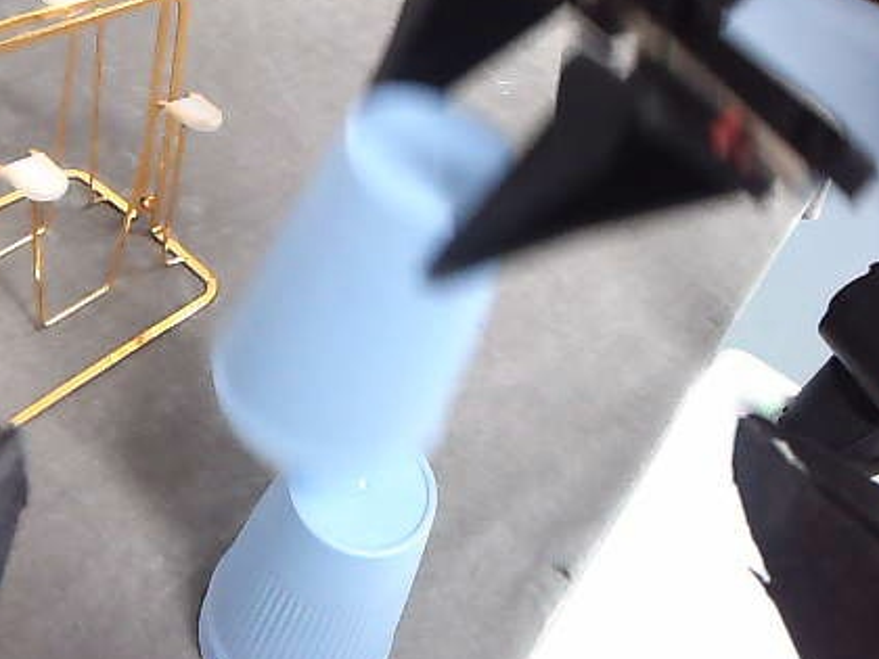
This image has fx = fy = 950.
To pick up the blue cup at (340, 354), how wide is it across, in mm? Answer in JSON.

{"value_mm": 66}

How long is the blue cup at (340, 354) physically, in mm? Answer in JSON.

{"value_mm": 122}

